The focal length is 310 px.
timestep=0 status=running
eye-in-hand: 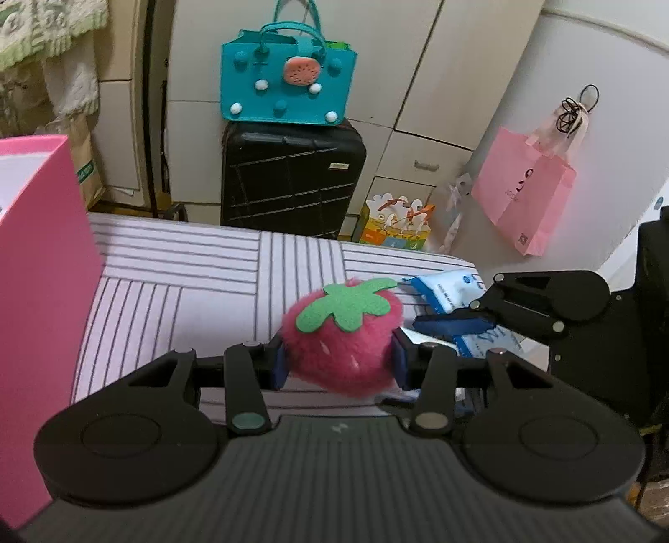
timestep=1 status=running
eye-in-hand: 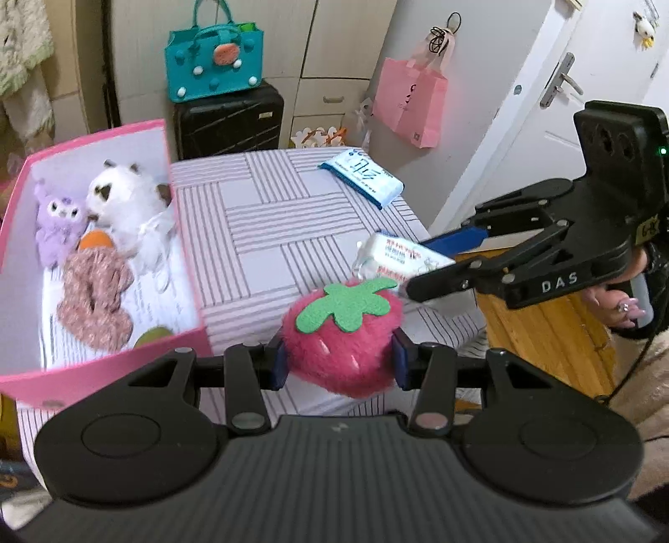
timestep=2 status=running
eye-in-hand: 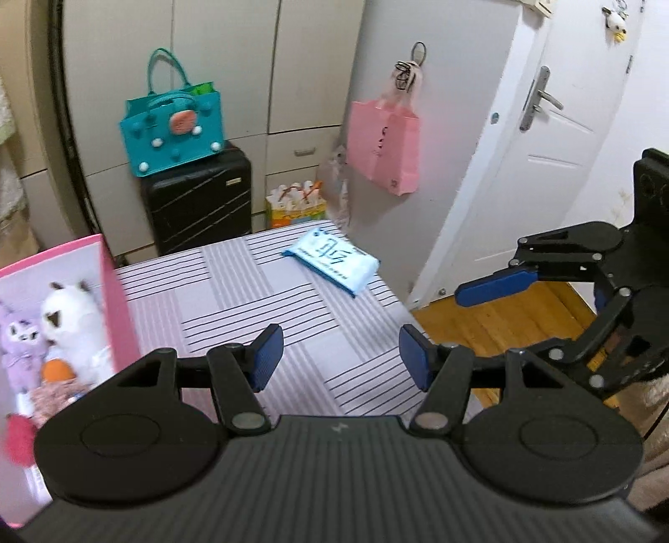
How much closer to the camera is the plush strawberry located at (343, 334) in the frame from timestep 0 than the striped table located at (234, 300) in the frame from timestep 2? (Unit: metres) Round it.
0.25 meters.
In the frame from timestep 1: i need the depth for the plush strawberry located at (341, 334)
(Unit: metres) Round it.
0.12 meters.
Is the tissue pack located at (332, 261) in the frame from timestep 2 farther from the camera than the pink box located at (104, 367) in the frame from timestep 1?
Yes.
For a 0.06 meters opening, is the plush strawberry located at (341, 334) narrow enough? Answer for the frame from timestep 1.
Yes.
